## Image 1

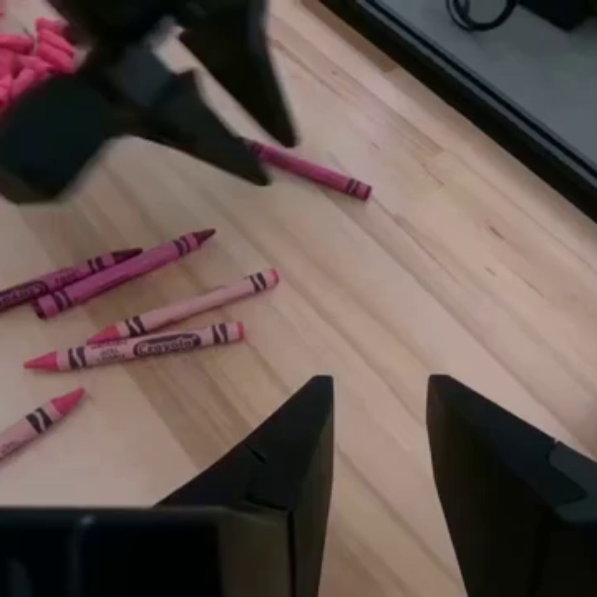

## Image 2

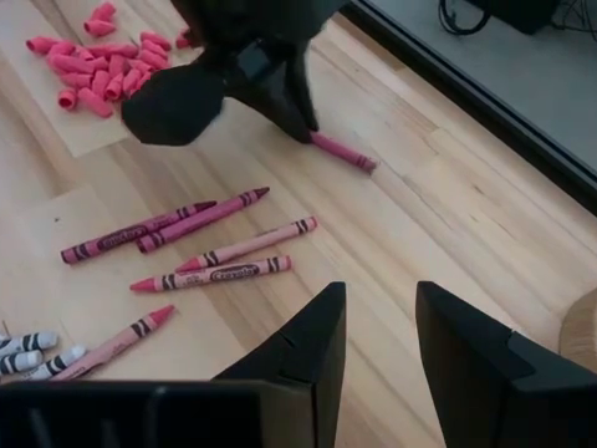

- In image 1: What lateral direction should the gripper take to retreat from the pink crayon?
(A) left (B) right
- (B)
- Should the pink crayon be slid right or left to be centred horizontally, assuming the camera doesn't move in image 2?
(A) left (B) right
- (B)
